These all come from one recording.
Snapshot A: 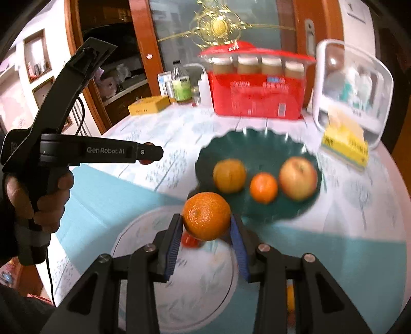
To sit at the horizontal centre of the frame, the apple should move left.
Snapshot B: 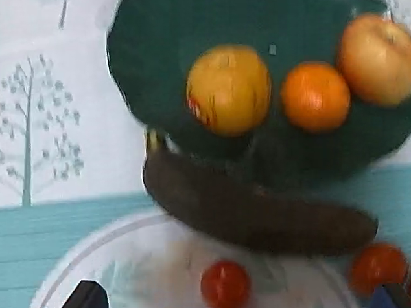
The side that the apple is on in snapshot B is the right.
